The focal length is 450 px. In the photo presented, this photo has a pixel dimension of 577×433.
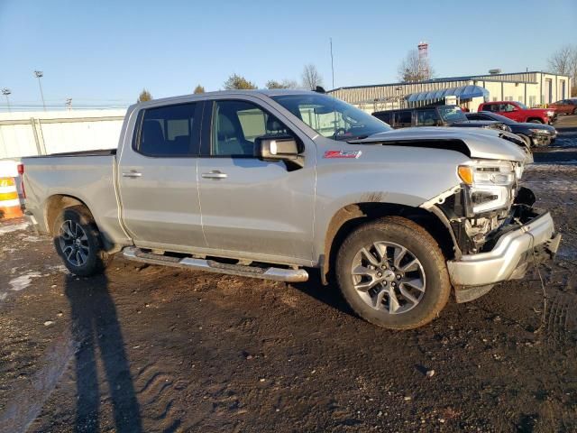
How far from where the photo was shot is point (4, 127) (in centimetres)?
2111

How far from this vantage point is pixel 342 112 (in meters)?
4.52

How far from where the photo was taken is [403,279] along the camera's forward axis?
3.55 metres

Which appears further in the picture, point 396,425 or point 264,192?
point 264,192

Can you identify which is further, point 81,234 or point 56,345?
point 81,234

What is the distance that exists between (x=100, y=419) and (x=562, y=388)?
9.42 feet

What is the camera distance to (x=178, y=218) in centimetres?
454

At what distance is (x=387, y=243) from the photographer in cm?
351

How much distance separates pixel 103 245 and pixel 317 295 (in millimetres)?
2655

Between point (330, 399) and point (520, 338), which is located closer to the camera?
point (330, 399)

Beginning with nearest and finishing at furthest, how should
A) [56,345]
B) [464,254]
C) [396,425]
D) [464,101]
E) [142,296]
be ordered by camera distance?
[396,425]
[464,254]
[56,345]
[142,296]
[464,101]

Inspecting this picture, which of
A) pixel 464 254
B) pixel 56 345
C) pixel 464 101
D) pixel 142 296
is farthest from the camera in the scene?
pixel 464 101

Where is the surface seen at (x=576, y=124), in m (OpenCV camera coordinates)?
(20.37, -6.54, 32.09)

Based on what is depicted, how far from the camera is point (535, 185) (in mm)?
9352

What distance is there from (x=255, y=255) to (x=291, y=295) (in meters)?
0.65

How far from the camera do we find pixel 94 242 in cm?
533

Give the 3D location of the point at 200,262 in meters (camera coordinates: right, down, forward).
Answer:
(-0.86, 0.45, 4.45)

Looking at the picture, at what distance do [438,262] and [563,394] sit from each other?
43.8 inches

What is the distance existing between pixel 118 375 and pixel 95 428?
60 cm

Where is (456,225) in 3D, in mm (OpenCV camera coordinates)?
(1210, 62, 3266)

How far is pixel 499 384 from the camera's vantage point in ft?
9.55

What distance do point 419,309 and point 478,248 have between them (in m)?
0.63

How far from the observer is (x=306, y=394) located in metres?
2.95
